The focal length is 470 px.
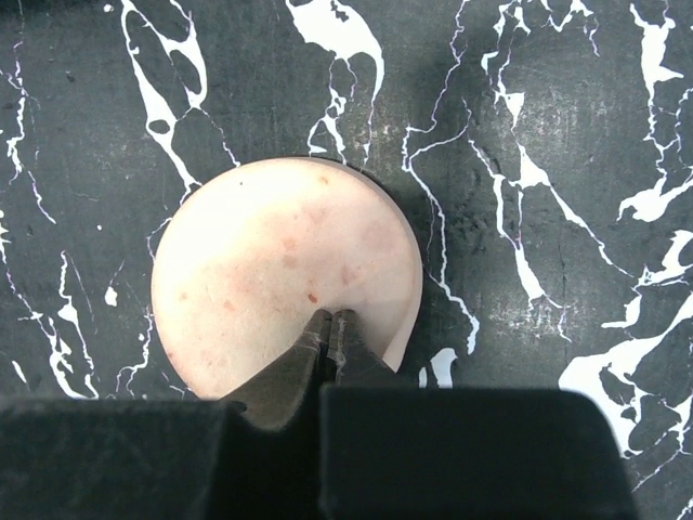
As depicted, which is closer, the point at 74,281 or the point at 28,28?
the point at 28,28

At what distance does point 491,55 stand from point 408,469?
126mm

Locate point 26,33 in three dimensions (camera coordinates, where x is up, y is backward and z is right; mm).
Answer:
(73, -153, -103)

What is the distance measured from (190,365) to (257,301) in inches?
1.29

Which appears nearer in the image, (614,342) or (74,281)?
(614,342)

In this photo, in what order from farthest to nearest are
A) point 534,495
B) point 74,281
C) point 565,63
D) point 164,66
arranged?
point 74,281 > point 164,66 > point 565,63 > point 534,495

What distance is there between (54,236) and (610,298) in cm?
18.9

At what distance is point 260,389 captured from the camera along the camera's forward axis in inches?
3.29

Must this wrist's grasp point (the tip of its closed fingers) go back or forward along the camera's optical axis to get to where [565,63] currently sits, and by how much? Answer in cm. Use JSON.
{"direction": "back", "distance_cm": 2.4}

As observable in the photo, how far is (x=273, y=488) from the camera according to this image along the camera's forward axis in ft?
0.18

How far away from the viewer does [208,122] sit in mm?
149

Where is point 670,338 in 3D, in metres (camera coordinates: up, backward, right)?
(-0.024, -0.138, 0.098)

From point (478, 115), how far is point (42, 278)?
165 mm

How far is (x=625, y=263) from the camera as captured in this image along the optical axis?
13.6 centimetres

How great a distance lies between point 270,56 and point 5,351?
159 mm

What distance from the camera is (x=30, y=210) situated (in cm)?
17.1

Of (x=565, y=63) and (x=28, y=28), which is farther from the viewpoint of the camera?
(x=28, y=28)

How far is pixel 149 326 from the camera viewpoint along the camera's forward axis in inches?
6.84

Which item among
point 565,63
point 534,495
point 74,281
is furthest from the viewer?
point 74,281

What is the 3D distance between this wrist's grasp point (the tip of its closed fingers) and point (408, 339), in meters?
0.03

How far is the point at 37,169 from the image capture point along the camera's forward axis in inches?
6.52

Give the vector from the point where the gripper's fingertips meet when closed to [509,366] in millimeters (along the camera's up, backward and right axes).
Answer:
(-16, -2, 57)

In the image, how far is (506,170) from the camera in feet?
0.44

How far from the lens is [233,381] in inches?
6.01

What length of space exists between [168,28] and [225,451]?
144 mm

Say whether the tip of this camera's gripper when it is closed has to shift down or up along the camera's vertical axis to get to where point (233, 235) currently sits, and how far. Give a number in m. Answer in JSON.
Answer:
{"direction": "up", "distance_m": 0.026}

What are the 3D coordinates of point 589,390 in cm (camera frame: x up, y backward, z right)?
(-4.2, -14.8, 7.8)
